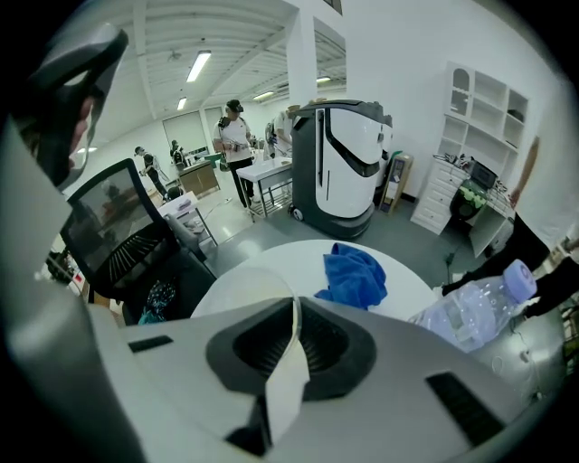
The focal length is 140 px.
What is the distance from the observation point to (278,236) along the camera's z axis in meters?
1.296

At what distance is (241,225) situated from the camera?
68.40 inches

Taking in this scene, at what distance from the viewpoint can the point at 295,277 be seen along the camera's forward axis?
262 millimetres

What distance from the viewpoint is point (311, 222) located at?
4.267 ft

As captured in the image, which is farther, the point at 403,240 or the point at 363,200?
the point at 403,240

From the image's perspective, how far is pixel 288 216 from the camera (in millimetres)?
1521

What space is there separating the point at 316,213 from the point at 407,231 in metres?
1.000

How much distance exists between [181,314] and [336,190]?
109.7cm

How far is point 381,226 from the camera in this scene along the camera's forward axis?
1272 mm

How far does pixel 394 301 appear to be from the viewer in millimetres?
196

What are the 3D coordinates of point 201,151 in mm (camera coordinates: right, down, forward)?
(-3720, -3078, 4289)

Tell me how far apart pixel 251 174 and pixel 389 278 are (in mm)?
1353

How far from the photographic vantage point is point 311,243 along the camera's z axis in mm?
327

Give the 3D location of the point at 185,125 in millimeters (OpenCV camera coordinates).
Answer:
(-4020, -3792, 3374)

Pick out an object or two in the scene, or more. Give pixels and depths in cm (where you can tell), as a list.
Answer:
- clear plastic bottle (475, 311)
- blue cloth (354, 275): 20.6 cm

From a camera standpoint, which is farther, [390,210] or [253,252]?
[390,210]

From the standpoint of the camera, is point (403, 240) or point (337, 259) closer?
point (337, 259)

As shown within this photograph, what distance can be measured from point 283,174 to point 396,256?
4.487 feet
